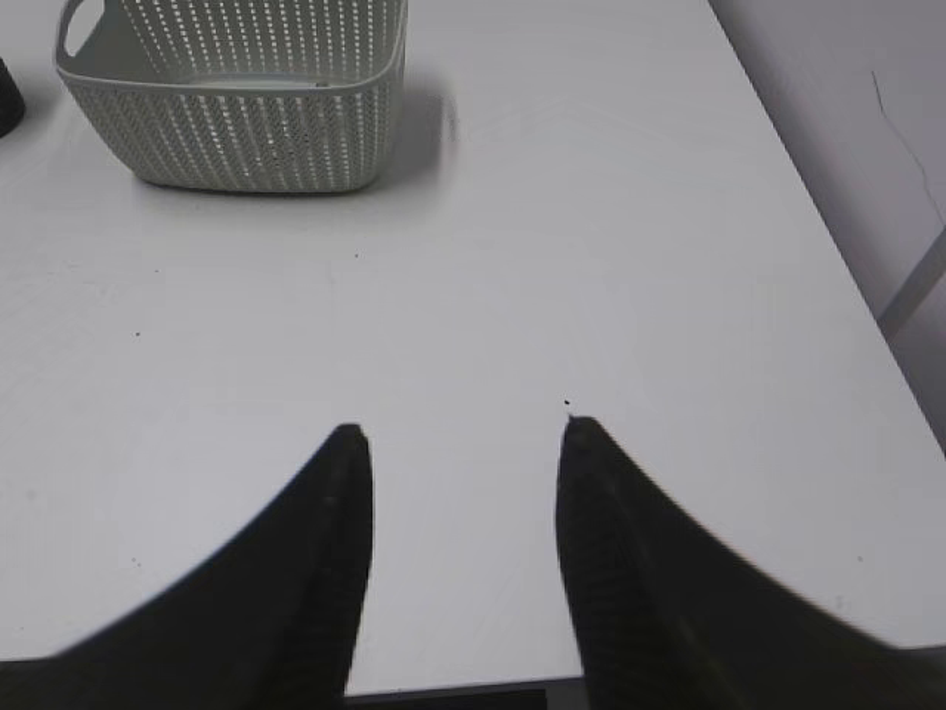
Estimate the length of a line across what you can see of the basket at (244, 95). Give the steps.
True span ≈ 18.9 cm
Edges: (74, 97), (399, 97)
Span in pixels = 399 - 74 = 325 px
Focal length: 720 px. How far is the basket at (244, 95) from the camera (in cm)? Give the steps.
Depth = focal length · true span / span in pixels = 720 · 18.9 / 325 = 41.9 cm
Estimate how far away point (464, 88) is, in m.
0.562
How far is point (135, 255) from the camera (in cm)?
45.2
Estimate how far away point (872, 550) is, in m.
0.342
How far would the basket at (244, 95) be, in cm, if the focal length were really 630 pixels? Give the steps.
Depth = focal length · true span / span in pixels = 630 · 18.9 / 325 = 36.6 cm
